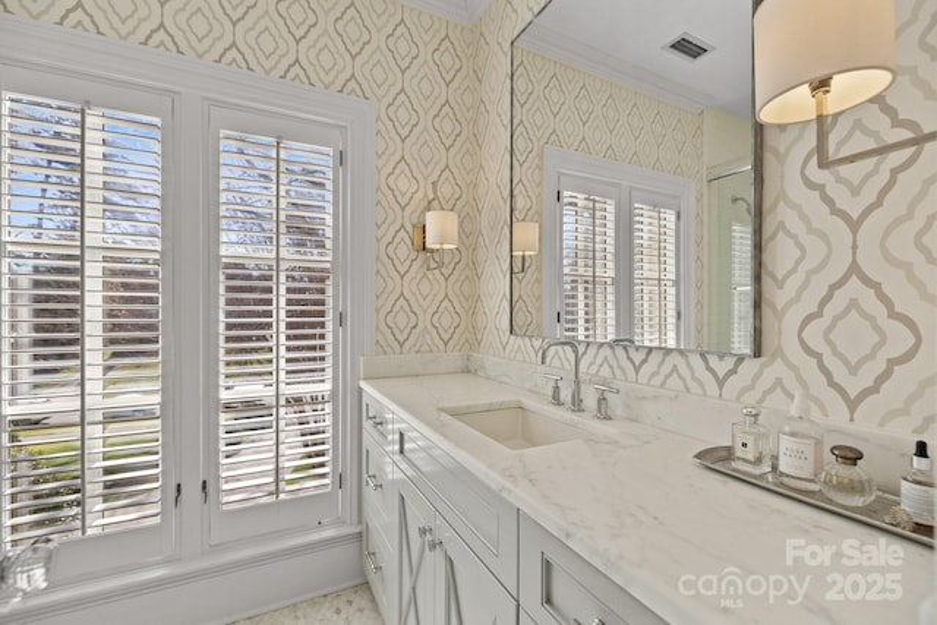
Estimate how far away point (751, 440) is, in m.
0.919
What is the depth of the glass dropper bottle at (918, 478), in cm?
67.4
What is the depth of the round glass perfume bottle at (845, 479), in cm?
73.9
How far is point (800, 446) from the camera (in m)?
0.831
